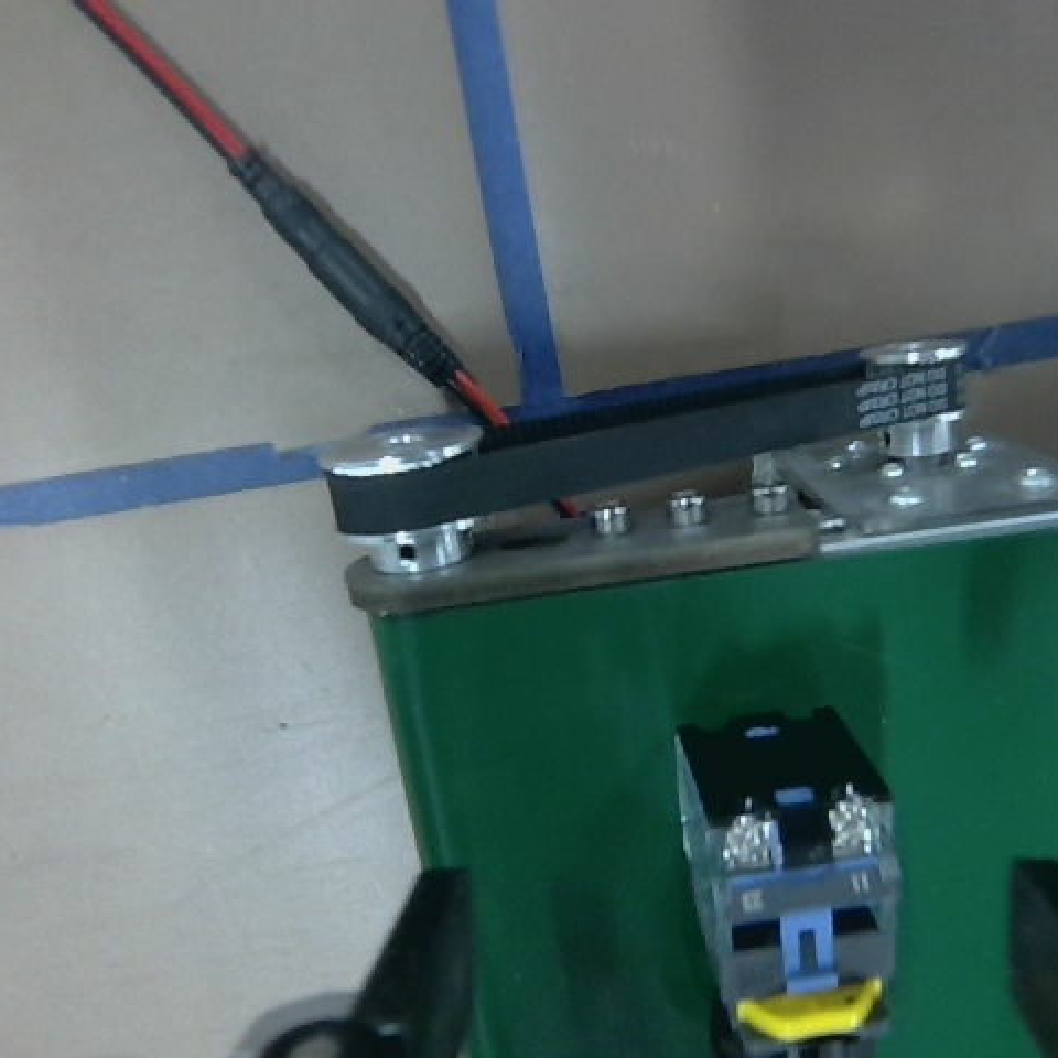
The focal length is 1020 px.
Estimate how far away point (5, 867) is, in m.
0.256
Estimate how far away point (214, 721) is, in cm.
25.1
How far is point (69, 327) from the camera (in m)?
0.221
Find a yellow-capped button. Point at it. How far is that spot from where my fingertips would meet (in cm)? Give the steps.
Where the fingertips would meet: at (733, 899), depth ≈ 16.0 cm
Yellow-capped button: at (792, 1019), depth ≈ 16.2 cm
Ahead = object depth − fingertip depth = 16.2 − 16.0 = 0.2 cm
Right of the fingertips ≈ 0.9 cm
Down from the fingertips ≈ 1.9 cm
Distance = √(ahead² + right² + down²) = √(0.2² + 0.9² + 1.9²) = 2.1 cm
